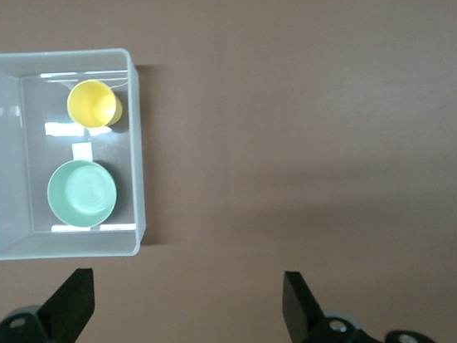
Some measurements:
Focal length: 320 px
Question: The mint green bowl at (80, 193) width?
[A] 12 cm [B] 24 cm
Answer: A

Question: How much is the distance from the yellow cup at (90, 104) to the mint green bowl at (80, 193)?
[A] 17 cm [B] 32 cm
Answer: A

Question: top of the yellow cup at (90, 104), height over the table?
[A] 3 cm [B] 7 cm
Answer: B

